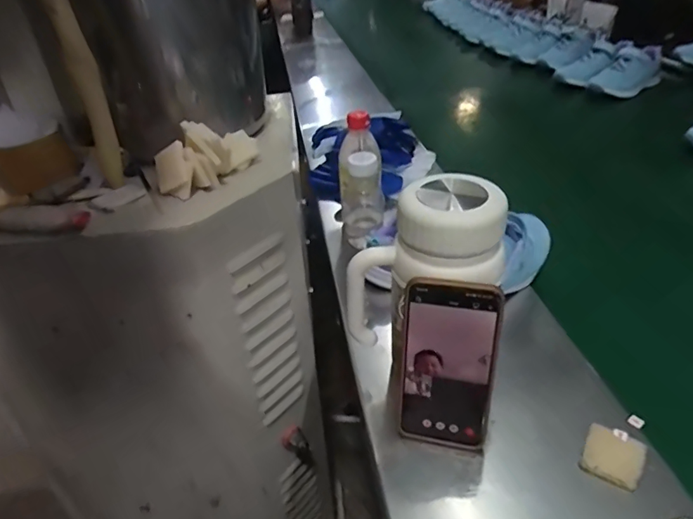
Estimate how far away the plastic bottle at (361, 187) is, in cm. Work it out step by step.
Edges: (354, 110), (363, 248)
True span across the view ≈ 19.4 cm
Span in pixels = sqrt((363 - 354)^2 + (248 - 110)^2) = 138 px
Focal length ≈ 480 px
Depth = focal length * true span / span in pixels = 480 * 19.4 / 138 = 67.5 cm
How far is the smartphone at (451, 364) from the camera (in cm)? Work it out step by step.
Edges: (457, 282), (439, 443)
True span across the view ≈ 14.0 cm
Span in pixels = sqrt((457 - 439)^2 + (443 - 282)^2) = 162 px
Depth = focal length * true span / span in pixels = 480 * 14.0 / 162 = 41.5 cm
